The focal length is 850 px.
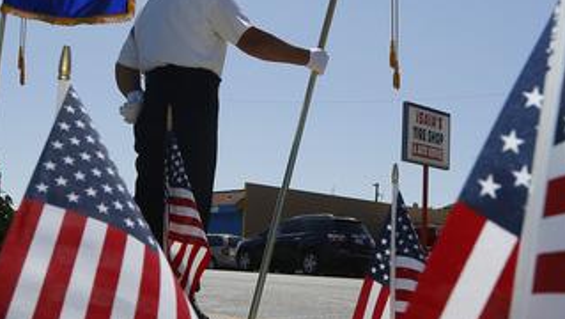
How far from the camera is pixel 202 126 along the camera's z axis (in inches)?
166

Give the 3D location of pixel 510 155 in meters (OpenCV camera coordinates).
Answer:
(0.34, -0.01, 1.29)

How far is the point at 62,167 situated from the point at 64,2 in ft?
13.6

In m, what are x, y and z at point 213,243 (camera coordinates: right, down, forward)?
(-2.38, 2.89, 28.90)

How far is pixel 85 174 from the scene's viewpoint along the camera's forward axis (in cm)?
163

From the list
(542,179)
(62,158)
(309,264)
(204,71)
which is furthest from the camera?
(309,264)

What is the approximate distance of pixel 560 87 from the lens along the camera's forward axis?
44.7 inches

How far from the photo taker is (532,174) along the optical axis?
1.18 meters

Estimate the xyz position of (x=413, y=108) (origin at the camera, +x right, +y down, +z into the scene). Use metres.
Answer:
(1.27, -0.49, 8.40)

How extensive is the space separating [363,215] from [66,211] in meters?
44.5

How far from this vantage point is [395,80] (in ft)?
16.0

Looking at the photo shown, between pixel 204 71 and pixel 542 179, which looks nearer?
pixel 542 179

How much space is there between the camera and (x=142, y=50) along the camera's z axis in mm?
4349

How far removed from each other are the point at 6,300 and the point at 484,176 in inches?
32.8

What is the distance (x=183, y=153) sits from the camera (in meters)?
4.19

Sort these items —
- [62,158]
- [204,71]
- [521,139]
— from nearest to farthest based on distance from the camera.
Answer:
1. [521,139]
2. [62,158]
3. [204,71]

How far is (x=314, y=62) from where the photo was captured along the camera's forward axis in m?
4.41

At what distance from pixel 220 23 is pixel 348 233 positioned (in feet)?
62.5

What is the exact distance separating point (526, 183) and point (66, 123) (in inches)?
35.1

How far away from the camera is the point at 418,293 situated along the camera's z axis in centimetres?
135

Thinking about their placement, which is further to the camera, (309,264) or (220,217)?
(220,217)

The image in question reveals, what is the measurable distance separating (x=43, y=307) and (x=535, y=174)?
34.3 inches

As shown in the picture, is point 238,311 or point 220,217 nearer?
point 238,311
